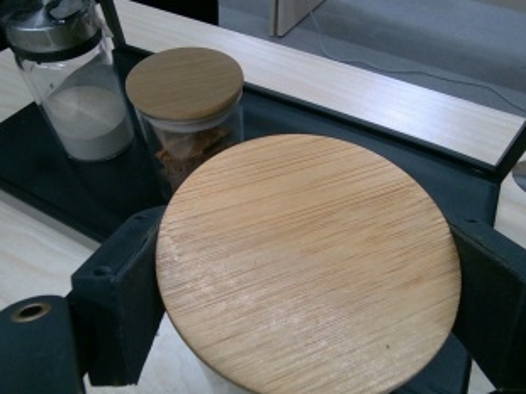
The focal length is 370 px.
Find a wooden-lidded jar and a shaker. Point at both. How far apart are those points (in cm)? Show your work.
Wooden-lidded jar: pixel (184, 85), depth ≈ 20.8 cm
Shaker: pixel (53, 29), depth ≈ 20.9 cm
Offset in the image plane ≈ 8.2 cm
Depth offset = 20.9 − 20.8 = 0.1 cm
Straight-line distance = √(offset in the image plane² + depth offset²) = √(8.2² + 0.1²) = 8.2 cm
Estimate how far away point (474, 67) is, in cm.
165.9
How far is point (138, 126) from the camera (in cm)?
31.8
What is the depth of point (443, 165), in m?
0.294
